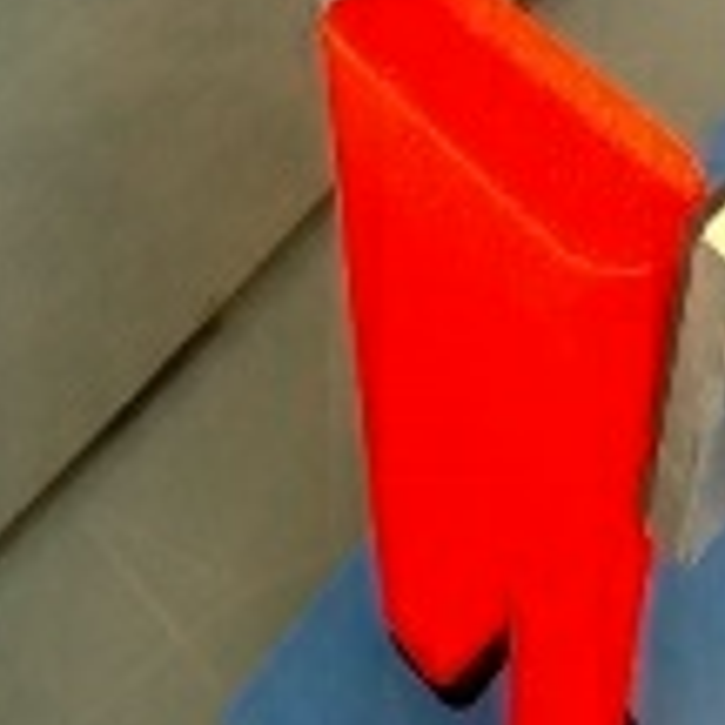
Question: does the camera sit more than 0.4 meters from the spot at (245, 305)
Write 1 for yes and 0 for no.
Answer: 0

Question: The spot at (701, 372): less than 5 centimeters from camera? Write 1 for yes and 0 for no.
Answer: 0

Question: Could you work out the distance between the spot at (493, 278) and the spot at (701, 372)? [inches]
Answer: It comes to 1.0 inches.

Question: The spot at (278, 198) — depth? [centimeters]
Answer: Around 32.7 centimeters.

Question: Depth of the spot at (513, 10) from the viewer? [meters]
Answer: It's roughly 0.138 meters from the lens.

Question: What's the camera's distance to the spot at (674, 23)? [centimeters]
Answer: Estimated at 35.1 centimeters.

